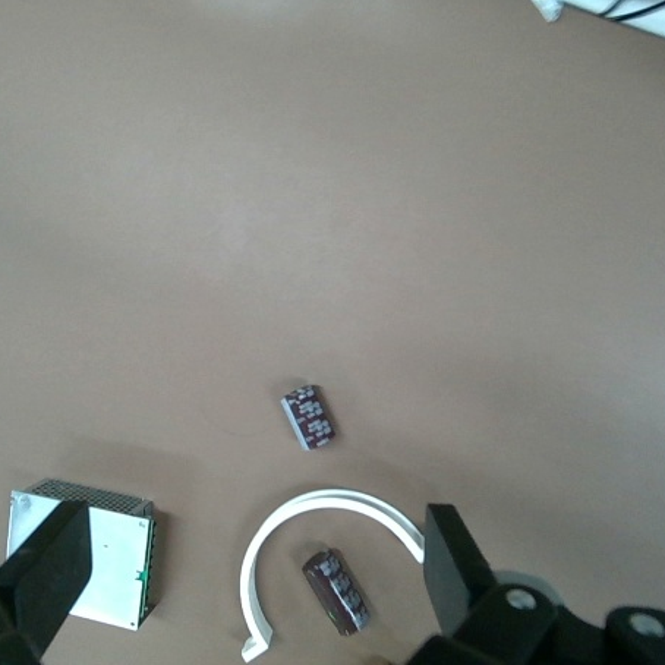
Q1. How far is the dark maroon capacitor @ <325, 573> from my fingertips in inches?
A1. about 12.7 inches

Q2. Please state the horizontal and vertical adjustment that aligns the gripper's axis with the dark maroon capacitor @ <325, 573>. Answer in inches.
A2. 1.4 inches right, 6.5 inches down

